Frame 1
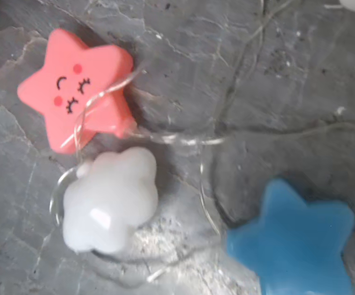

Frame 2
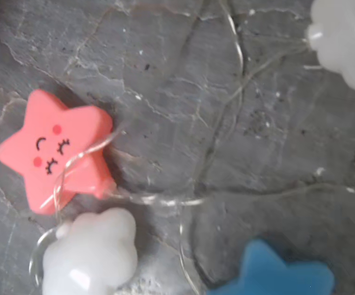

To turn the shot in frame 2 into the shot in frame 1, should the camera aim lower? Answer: Yes.
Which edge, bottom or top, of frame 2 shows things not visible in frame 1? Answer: Top.
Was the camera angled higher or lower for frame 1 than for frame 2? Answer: Lower.
